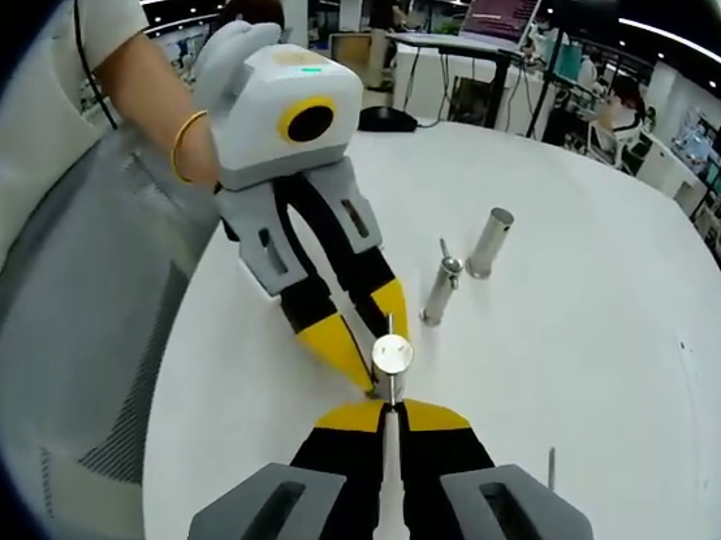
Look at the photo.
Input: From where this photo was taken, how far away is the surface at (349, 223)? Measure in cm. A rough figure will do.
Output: 16 cm
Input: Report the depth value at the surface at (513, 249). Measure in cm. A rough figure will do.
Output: 25 cm
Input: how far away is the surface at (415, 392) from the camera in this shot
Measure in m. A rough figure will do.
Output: 0.17 m
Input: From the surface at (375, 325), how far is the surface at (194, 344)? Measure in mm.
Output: 152 mm
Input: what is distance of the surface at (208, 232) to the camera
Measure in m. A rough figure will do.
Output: 0.29 m
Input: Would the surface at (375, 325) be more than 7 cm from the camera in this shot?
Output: yes
